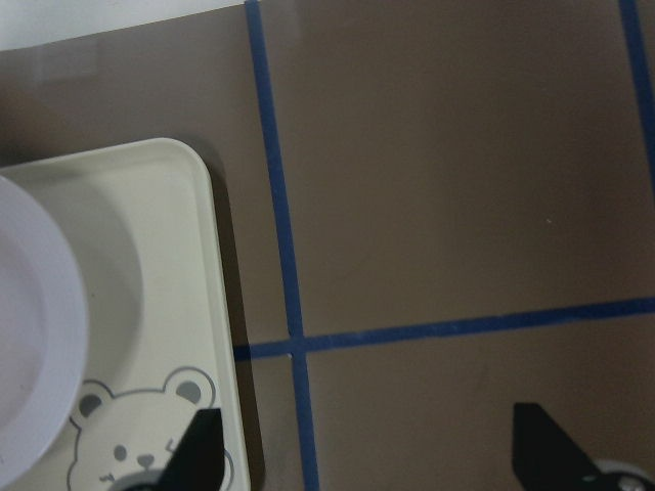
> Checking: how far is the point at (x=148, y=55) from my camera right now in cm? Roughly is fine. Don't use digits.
thirty-five centimetres
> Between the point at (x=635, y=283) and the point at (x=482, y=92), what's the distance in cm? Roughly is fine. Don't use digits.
sixteen centimetres
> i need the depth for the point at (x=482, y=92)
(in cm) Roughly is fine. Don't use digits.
thirty-three centimetres
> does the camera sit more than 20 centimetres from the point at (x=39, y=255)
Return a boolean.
true
